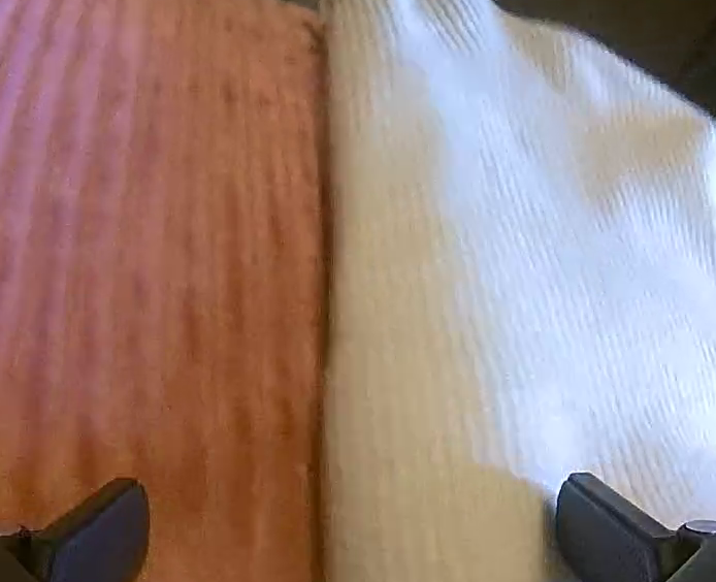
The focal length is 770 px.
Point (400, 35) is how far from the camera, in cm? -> 27.3 centimetres
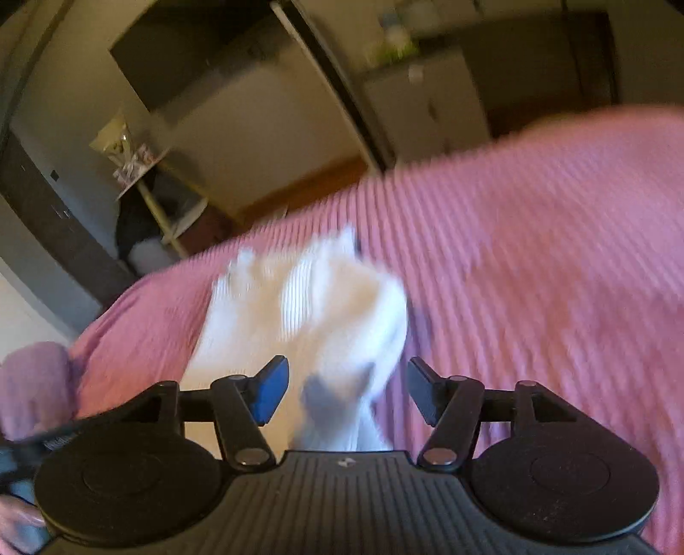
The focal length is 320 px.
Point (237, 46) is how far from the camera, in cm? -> 121.0 centimetres
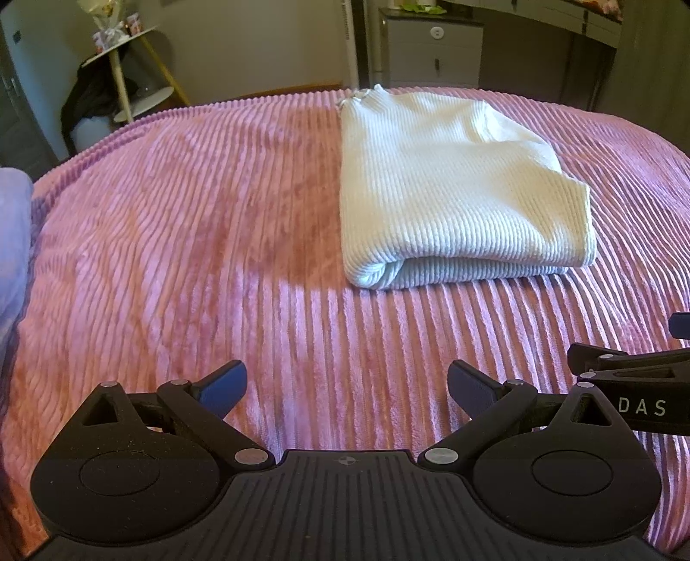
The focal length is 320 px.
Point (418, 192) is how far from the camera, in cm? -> 22.3 centimetres
